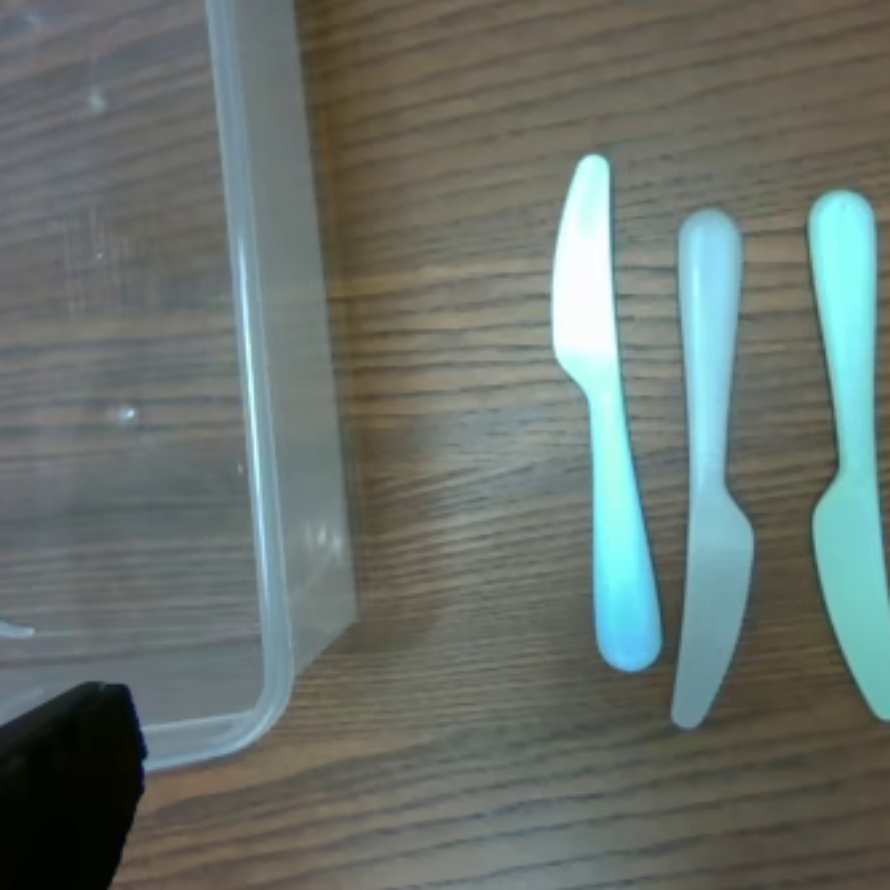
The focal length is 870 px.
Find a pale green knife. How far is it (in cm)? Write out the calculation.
Position in the image: (840, 228)
Edges: (832, 194), (864, 695)
Apparent size = √((864 − 832)² + (695 − 194)²) = 502 px
Actual size ≈ 16.8 cm
Depth = focal length × actual size ÷ apparent size = 870 × 16.8 ÷ 502 = 29.1 cm
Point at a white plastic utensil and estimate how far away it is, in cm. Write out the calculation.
Position in the image: (709, 247)
Edges: (711, 704), (719, 212)
Apparent size = √((719 − 711)² + (704 − 212)²) = 492 px
Actual size ≈ 16.8 cm
Depth = focal length × actual size ÷ apparent size = 870 × 16.8 ÷ 492 = 29.7 cm
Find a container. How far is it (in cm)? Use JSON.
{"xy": [1, 110], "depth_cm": 33.0}
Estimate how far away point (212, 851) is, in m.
0.309
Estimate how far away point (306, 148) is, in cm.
30.9
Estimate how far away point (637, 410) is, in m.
0.300
